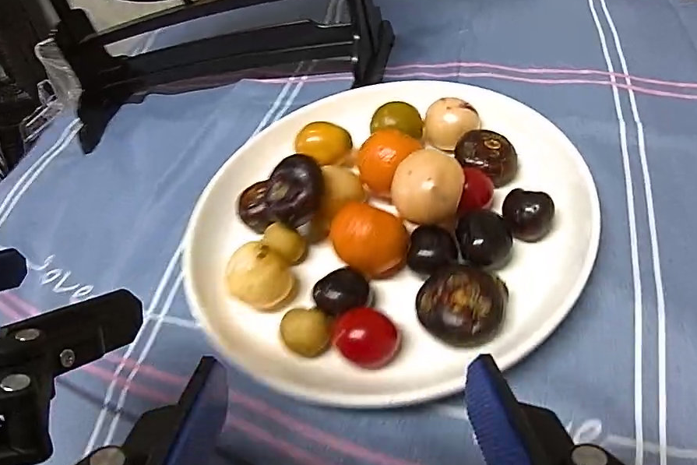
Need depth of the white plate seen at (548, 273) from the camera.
The camera is 24.6 cm from the white plate seen at (548, 273).

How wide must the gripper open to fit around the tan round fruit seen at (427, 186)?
Maybe 3.9 cm.

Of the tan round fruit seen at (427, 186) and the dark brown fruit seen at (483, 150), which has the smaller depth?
The closer one is the tan round fruit.

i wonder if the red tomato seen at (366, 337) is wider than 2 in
Nope

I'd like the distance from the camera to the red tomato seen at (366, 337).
Around 23.1 cm.

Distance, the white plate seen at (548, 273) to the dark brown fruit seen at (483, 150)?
The distance is about 9.6 cm.

